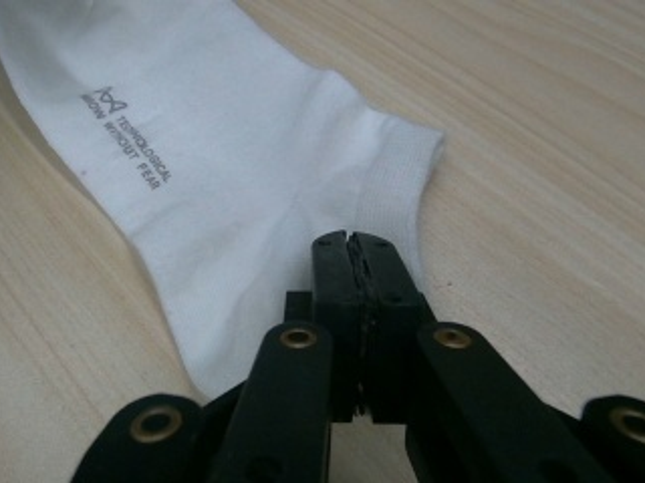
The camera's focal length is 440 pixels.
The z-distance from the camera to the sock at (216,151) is 120 mm.
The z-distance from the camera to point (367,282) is 81 mm.
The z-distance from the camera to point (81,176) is 126 mm.
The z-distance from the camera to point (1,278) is 117 mm.
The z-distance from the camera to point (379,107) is 144 mm.
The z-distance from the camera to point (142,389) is 105 mm.
